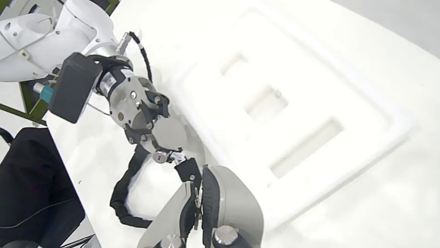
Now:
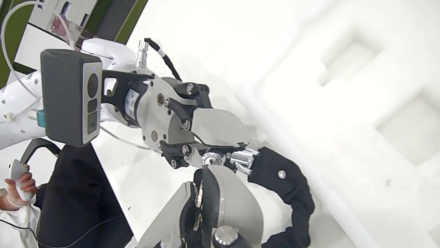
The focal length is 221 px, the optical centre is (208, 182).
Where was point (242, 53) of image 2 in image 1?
[176, 61]
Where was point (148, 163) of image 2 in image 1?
[99, 143]
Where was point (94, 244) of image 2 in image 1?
[41, 227]
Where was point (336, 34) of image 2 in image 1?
[228, 52]
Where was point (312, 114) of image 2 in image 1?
[211, 100]
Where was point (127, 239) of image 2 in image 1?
[78, 221]
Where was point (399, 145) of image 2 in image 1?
[259, 119]
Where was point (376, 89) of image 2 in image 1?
[246, 85]
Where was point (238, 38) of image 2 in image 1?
[174, 50]
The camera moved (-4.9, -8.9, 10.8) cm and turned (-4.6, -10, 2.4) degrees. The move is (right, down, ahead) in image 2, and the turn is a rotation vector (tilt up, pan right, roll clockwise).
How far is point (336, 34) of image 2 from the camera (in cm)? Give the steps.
Same point in image 1: (228, 52)
Lens distortion: too large to triangulate
Depth by eye ≈ 21.2 cm
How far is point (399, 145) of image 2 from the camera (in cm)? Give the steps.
Same point in image 1: (259, 119)
Lens distortion: too large to triangulate
Depth by eye ≈ 19.2 cm
